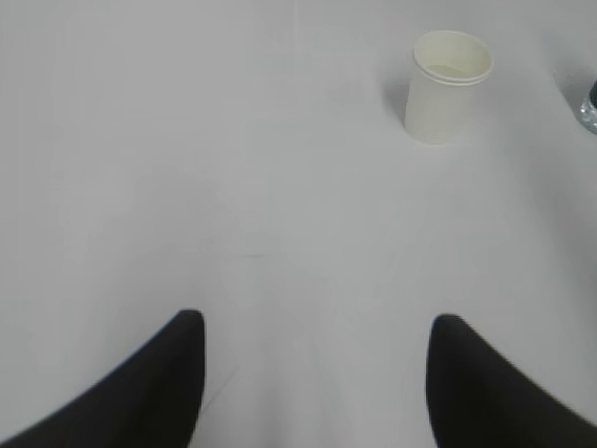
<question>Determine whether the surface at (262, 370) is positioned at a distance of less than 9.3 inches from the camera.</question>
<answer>No</answer>
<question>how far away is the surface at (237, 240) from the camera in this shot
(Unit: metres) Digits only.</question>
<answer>0.417</answer>
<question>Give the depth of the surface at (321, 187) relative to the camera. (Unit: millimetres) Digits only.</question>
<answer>456</answer>
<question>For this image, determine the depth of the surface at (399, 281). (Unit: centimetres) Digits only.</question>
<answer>40.0</answer>
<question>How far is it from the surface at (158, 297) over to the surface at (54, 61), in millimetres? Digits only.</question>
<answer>318</answer>
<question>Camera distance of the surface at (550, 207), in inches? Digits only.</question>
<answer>17.8</answer>
